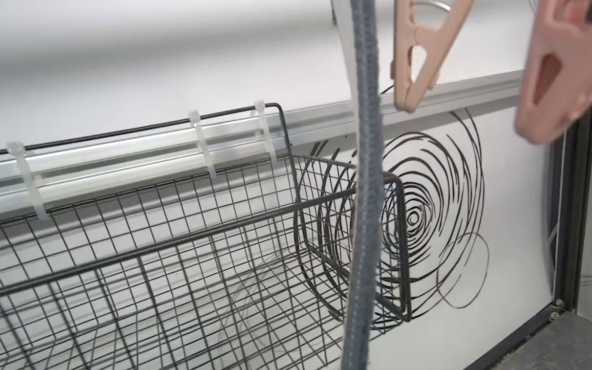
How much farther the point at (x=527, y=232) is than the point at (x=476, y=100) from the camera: 134 millimeters.
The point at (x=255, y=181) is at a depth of 309 millimeters.
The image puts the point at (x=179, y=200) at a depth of 287 millimeters.
